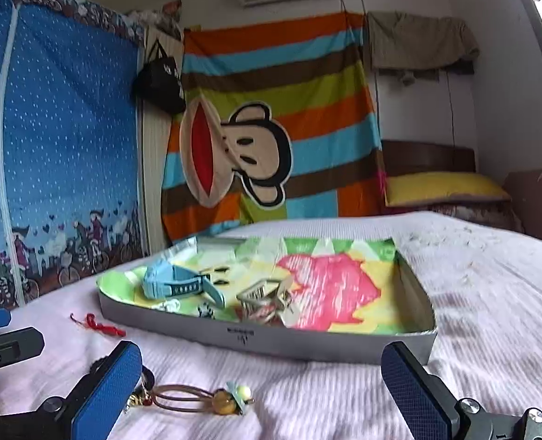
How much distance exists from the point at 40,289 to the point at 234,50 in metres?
1.822

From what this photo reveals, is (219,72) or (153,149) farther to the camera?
(219,72)

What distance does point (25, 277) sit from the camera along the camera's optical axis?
64.5 cm

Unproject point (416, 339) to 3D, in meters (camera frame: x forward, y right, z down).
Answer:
(0.188, 0.116, 0.089)

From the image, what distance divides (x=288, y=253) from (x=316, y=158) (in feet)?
4.273

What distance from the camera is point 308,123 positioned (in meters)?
1.699

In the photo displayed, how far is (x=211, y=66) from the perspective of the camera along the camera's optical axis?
1729 millimetres

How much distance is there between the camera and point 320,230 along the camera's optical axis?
606 millimetres

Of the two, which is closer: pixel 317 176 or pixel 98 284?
pixel 98 284

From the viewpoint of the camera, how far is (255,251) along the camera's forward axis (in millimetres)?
467

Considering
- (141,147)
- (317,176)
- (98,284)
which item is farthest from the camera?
(317,176)

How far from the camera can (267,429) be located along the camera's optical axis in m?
0.141

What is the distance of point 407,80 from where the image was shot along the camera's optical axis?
60.71 inches

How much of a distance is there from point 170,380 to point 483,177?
160.0cm

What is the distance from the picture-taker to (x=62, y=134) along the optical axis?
2.711 feet

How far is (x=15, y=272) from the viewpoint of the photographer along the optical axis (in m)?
0.610

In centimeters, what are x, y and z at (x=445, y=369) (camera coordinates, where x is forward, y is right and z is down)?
(16.9, 14.0, 11.0)

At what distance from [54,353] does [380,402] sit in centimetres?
28.1

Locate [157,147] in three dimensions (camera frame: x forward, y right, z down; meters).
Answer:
(1.512, -0.638, -0.430)

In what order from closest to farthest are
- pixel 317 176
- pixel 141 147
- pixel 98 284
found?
pixel 98 284 < pixel 141 147 < pixel 317 176

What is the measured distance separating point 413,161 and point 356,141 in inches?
16.69

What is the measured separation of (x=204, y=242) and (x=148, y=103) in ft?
4.157

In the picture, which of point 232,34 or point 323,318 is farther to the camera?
point 232,34
